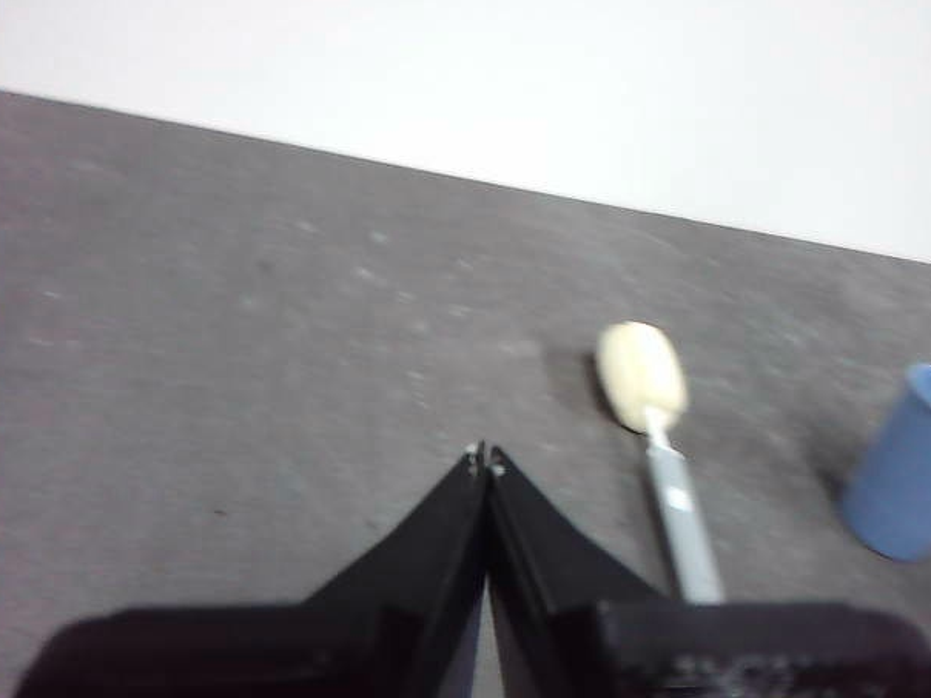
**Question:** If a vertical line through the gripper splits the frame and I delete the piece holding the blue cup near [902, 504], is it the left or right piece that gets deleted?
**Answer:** right

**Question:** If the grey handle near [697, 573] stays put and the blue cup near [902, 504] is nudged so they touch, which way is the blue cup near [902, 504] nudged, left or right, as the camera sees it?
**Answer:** left

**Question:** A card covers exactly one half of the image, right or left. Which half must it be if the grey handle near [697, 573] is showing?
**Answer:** left

